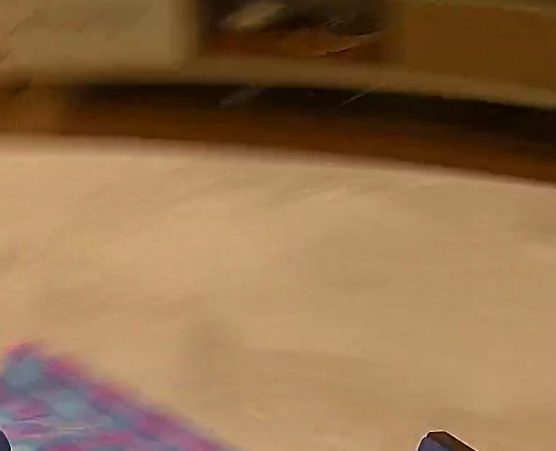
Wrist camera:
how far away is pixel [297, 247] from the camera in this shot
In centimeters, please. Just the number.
32.3
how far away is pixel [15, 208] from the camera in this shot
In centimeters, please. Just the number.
38.4
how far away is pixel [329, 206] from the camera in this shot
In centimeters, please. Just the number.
35.4
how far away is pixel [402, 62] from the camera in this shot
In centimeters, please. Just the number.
127.6
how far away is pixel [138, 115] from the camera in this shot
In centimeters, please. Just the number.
156.8
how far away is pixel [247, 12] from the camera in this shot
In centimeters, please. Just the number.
146.0
